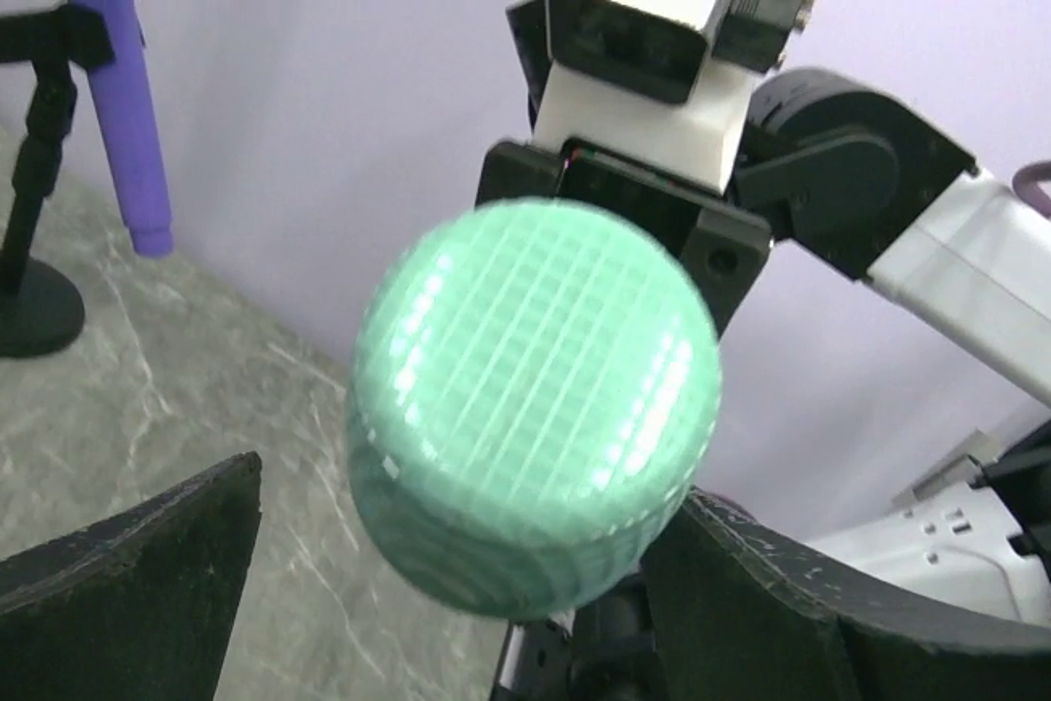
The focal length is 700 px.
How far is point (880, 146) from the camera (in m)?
0.239
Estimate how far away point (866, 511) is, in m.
0.689
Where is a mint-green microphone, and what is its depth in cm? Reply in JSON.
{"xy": [525, 528], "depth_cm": 7.0}
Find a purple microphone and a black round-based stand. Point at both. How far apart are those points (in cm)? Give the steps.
Purple microphone: pixel (121, 97), depth ≈ 41.3 cm
Black round-based stand: pixel (21, 323), depth ≈ 49.7 cm
Difference in the image plane ≈ 17.1 cm
Depth difference = 49.7 − 41.3 = 8.4 cm
Distance = √(difference in the image plane² + depth difference²) = √(17.1² + 8.4²) = 19.1 cm
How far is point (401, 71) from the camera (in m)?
0.597
